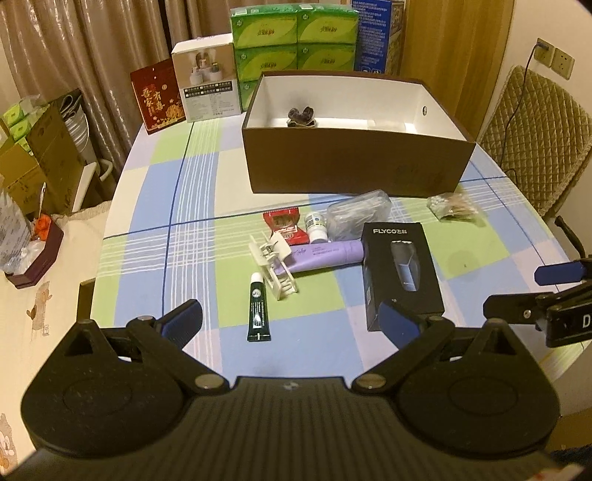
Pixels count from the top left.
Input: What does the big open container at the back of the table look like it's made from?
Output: It seems to be made of cardboard, brown outside and white inside.
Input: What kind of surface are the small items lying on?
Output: They are on a table covered with a checked cloth in pastel blue, green and white.
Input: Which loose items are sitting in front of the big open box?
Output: A dark tube, white plastic piece, purple tube, red packet, small white bottle, clear plastic packages and black box.
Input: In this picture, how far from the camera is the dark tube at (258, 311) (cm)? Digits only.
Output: 30.2
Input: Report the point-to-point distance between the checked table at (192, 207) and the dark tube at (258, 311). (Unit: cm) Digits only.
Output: 21.1
